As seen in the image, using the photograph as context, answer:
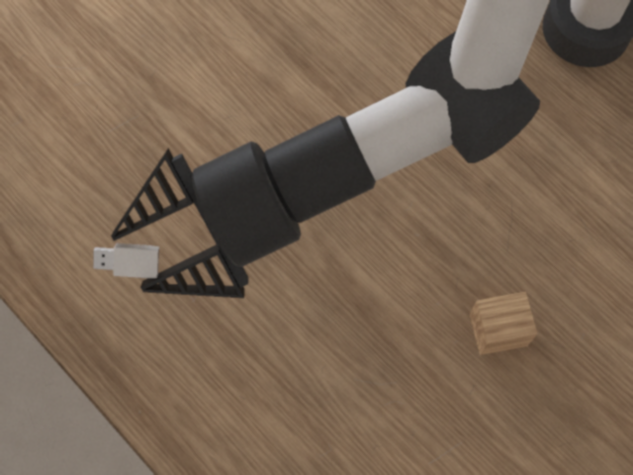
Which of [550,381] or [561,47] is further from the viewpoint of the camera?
[561,47]

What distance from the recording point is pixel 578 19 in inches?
29.66

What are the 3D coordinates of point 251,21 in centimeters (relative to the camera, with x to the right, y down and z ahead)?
(-5.1, -17.0, 79.3)

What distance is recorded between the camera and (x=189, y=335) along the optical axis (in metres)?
0.702

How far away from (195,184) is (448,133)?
0.145m

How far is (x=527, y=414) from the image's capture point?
68.5 centimetres

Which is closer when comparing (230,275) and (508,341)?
(230,275)

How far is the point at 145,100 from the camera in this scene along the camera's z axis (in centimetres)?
76.7

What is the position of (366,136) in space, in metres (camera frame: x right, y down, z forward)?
(0.028, -0.056, 0.561)

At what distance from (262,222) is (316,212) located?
36 mm

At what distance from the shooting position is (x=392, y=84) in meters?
0.774

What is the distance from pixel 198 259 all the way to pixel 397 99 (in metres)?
0.148

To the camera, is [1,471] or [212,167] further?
[1,471]

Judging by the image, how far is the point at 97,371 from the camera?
0.692 meters

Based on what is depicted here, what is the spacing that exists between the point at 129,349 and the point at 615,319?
341 mm

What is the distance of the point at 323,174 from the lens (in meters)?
0.561

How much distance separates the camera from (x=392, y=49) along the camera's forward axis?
785 millimetres

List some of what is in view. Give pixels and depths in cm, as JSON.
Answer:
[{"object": "USB stick", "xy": [129, 260], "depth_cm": 59.1}]
